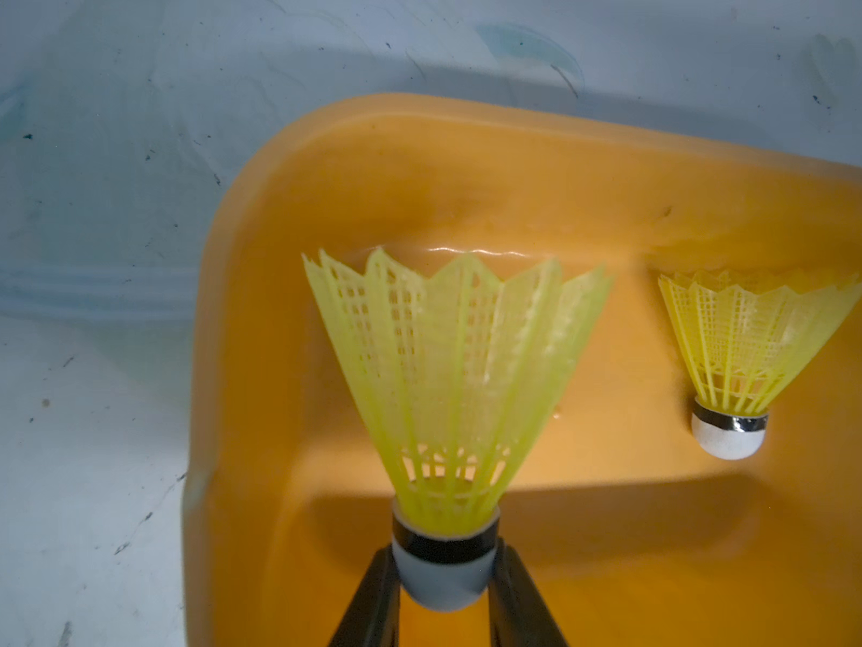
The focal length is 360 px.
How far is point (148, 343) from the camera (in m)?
0.135
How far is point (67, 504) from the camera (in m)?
0.129
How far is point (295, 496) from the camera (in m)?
0.140
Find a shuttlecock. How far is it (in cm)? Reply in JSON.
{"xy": [755, 324], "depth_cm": 14.1}
